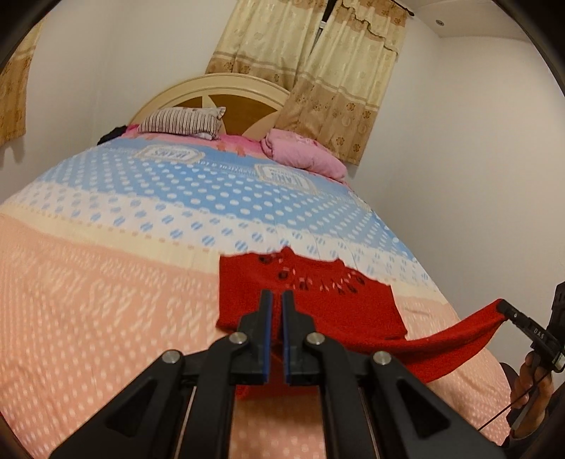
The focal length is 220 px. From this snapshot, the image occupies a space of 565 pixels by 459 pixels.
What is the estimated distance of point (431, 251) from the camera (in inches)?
56.24

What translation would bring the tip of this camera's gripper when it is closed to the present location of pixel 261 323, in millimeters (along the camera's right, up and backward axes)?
(-6, 0, 45)

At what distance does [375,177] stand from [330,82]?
1.013 meters

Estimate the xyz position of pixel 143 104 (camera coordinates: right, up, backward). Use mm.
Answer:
(-1125, 1155, -1301)

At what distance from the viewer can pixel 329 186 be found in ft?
3.893

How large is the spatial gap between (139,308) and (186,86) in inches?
68.59

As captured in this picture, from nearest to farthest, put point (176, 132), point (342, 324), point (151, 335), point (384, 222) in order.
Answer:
point (151, 335), point (342, 324), point (176, 132), point (384, 222)

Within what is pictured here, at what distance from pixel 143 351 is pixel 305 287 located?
12.48 inches

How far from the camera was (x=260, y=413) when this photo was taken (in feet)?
0.661

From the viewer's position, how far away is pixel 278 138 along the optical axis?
4.531ft

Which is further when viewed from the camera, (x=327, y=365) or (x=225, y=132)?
(x=225, y=132)

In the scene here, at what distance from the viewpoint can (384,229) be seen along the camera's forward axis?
90.9 cm

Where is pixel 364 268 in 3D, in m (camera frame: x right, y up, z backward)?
(0.242, -0.076, -0.561)

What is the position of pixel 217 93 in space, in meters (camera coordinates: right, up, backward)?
(-0.459, 1.149, -1.352)

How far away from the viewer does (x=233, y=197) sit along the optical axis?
2.207ft

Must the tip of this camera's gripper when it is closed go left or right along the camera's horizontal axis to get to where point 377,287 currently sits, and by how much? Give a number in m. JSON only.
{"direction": "right", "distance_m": 0.256}

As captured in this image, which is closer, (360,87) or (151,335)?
(151,335)

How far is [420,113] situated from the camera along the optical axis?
4.875 feet

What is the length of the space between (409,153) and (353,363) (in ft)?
7.382

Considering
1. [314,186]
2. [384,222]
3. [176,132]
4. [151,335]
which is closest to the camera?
[151,335]

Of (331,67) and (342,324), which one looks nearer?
(342,324)

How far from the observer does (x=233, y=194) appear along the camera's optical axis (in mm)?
688

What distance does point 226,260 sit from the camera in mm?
413

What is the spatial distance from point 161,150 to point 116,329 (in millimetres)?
937

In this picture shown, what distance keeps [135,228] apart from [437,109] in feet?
7.472

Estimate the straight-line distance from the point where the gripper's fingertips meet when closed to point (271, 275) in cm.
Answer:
29.4

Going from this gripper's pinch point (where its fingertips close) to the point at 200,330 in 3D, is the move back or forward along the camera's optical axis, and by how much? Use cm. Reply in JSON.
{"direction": "forward", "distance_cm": 15.0}
